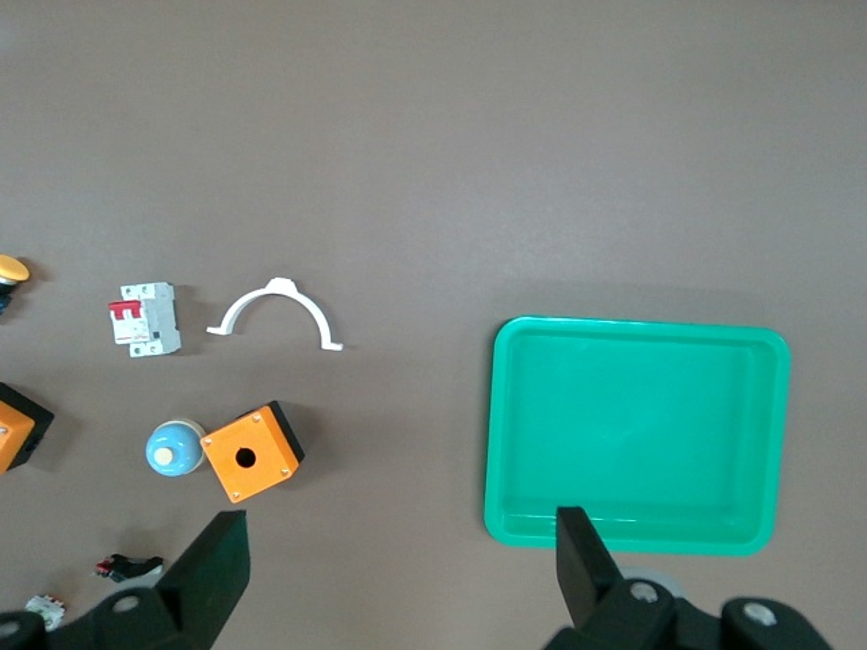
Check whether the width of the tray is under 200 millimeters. no
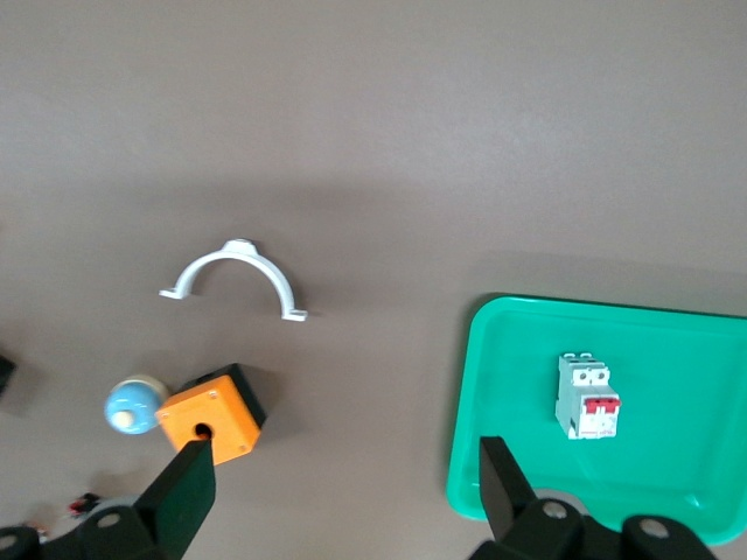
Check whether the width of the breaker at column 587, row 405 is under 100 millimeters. yes
